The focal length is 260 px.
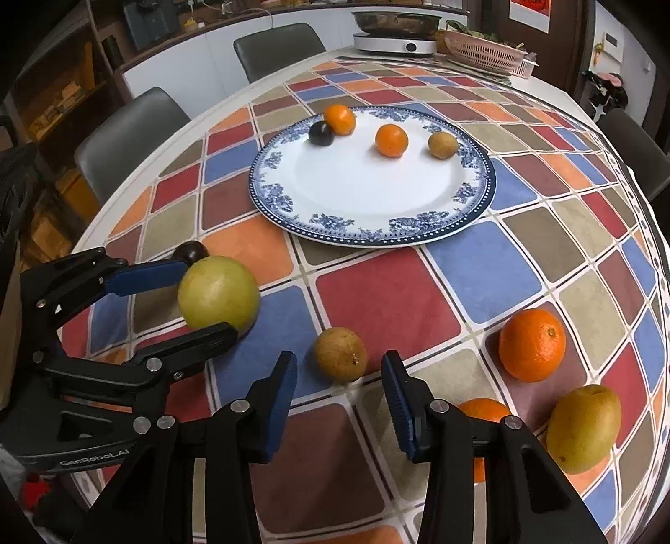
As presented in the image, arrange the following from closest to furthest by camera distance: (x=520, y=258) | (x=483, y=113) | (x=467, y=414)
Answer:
(x=467, y=414) → (x=520, y=258) → (x=483, y=113)

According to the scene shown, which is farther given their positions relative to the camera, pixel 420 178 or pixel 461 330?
pixel 420 178

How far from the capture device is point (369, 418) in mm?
120

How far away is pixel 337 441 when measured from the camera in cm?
11.5

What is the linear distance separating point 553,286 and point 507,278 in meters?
0.043

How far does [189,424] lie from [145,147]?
0.849 metres

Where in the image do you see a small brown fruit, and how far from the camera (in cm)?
[340, 354], 11.4 cm

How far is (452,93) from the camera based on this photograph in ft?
1.014

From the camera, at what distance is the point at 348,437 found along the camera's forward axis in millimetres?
116

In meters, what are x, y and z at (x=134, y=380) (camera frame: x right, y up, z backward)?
(-0.079, -0.035, -0.072)

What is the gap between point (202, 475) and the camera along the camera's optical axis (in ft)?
0.351

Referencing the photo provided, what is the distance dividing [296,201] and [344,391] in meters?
0.137

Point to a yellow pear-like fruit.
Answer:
(583, 429)

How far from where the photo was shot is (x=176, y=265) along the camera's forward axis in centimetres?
14.1

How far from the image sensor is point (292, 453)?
11.4 cm

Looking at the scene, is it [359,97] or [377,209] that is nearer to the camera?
[377,209]

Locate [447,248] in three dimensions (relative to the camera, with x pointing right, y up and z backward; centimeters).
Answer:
(7.3, 2.7, -16.2)

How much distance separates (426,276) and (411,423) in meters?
0.101

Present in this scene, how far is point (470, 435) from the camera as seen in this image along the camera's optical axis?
0.061 m
